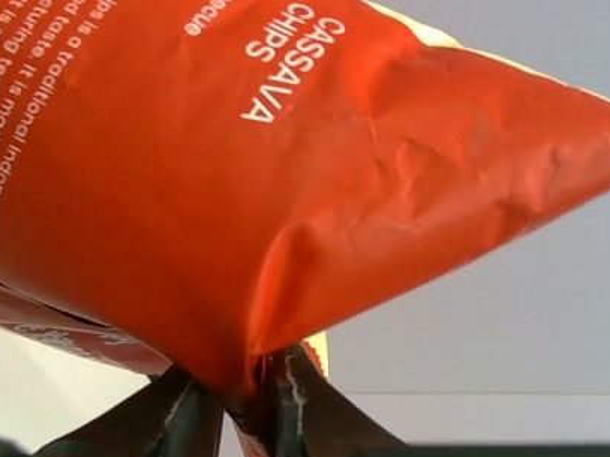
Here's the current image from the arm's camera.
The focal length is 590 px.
Input: Distance, the spot at x=336, y=153 to the chip bag at x=140, y=129, in inches?
Output: 1.2 inches
Input: What is the distance between the camera and the chip bag at x=140, y=129, in inches?
Output: 3.5 inches
Input: So is the spot at x=141, y=183 further from the camera than 2 inches, would you say?
Output: Yes
Input: What's the range from the camera to the spot at x=288, y=101, in inches?
Output: 3.6 inches
Input: i need the depth for the spot at x=27, y=158
[inches]
Output: 3.6 inches
Input: is the spot at x=349, y=340 behind the spot at x=8, y=274 depth-wise
Output: Yes
